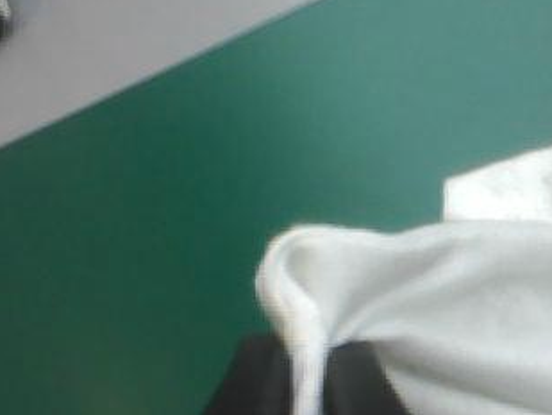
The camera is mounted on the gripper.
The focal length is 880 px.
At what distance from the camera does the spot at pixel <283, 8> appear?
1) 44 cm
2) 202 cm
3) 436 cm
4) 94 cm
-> 2
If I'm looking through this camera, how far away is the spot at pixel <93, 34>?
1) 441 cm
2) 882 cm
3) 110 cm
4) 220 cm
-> 4
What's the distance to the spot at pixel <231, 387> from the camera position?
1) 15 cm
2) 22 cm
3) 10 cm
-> 3
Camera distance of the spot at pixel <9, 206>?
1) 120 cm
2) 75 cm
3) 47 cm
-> 2
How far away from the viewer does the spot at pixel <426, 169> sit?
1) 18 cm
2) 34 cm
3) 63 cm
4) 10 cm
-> 3
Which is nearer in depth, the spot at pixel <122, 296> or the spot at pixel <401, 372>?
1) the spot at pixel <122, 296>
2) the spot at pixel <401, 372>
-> 2
